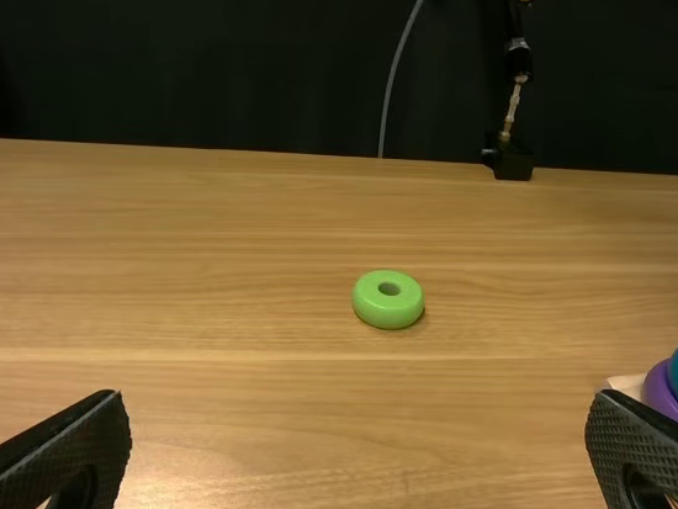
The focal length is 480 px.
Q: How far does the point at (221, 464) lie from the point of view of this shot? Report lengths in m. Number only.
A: 0.246
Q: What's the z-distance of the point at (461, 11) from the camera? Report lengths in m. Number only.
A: 0.603
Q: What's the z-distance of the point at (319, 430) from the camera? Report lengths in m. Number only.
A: 0.267
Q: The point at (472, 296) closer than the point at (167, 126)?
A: yep
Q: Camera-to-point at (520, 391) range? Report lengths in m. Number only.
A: 0.301
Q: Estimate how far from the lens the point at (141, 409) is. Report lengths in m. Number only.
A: 0.271
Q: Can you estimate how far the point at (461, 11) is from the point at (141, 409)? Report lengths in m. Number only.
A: 0.581
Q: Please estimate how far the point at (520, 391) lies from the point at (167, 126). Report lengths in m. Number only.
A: 0.556
